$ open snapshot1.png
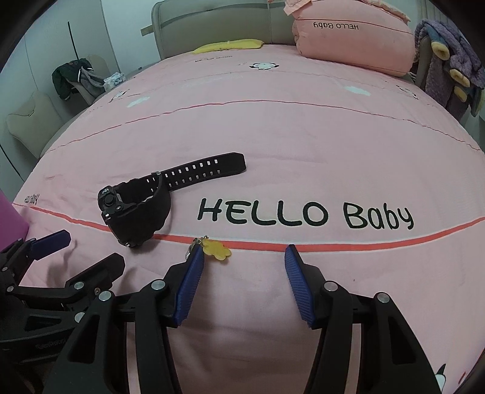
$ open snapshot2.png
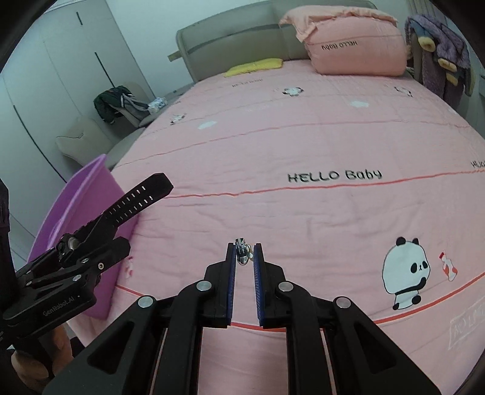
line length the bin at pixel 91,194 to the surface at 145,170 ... 34.2 centimetres
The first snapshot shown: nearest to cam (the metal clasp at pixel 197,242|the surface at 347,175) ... the metal clasp at pixel 197,242
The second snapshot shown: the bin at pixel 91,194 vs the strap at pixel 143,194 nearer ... the strap
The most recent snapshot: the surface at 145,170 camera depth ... 60.2 centimetres
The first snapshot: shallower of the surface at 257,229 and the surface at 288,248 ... the surface at 288,248
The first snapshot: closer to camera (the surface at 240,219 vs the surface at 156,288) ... the surface at 156,288
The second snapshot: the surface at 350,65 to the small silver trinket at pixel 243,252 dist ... 113.1 centimetres
